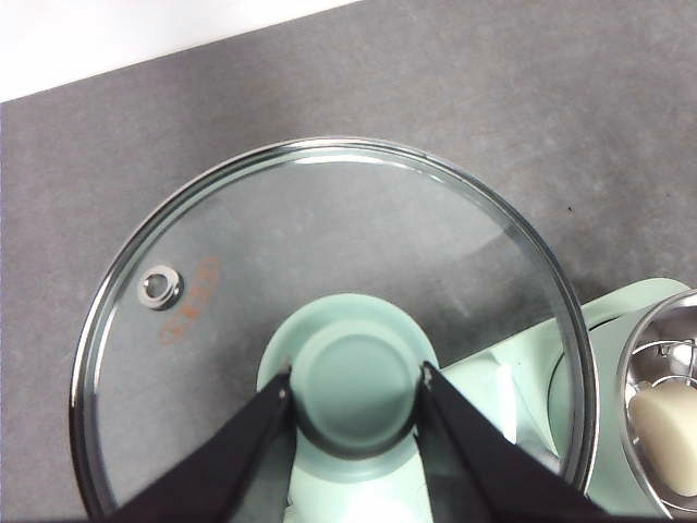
How much distance separates the camera from the point at [154, 466]?
37.3 centimeters

In terms of depth, which comes first from the camera: the point at [93, 437] or the point at [618, 185]?
the point at [93, 437]

What is the distance between the point at [392, 276] and the point at [618, 185], measured point to point?
24.3 centimeters

Let me know whether the point at [341, 353] is farther from the camera than 20 centimeters.
no

how far is the point at [341, 353] from the point at [448, 437] in real life
3.0 centimeters

What's the distance from my viewpoint to the point at [392, 276]?
42.9 centimeters

distance from the point at [154, 466] to the point at [93, 437]?
26.5 centimeters

Estimate how far from the lens the point at [256, 178] is.
15.7 centimeters

